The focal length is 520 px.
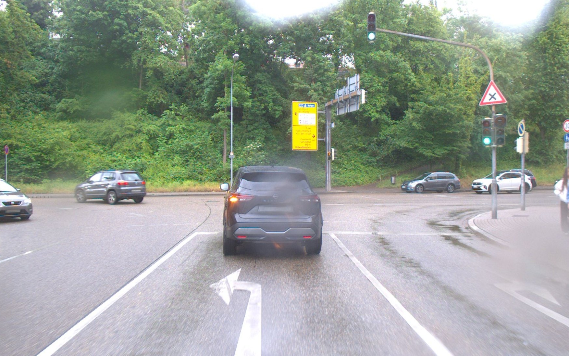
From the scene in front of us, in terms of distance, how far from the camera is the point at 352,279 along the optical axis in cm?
771

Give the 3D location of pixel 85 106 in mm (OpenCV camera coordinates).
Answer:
(-18432, -6330, 48685)

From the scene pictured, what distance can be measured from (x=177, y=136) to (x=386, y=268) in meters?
38.4

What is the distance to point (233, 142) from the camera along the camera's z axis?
4829 cm

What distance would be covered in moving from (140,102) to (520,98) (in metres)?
35.5

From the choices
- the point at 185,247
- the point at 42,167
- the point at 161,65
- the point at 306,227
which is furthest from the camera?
the point at 161,65

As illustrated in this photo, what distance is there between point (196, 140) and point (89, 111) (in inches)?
541

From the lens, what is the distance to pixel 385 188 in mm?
43674

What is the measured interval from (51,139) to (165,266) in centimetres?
3532

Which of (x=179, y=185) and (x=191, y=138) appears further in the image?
(x=191, y=138)

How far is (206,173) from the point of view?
140ft

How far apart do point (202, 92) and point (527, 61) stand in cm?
3185

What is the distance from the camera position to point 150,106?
51.9 meters

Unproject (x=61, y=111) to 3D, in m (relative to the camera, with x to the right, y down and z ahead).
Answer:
(-21.15, -5.98, 49.93)

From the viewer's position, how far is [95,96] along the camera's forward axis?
48735mm

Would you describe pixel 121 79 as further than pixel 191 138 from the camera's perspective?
Yes

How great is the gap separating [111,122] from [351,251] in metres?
46.3

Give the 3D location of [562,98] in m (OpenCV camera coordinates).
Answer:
(26.28, -7.14, 49.02)

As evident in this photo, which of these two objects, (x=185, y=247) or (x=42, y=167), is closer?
(x=185, y=247)

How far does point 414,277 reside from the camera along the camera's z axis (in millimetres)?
7901

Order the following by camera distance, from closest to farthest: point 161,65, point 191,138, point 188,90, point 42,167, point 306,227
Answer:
1. point 306,227
2. point 42,167
3. point 191,138
4. point 161,65
5. point 188,90

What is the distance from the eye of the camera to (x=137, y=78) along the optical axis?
5372cm

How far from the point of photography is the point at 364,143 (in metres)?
49.0
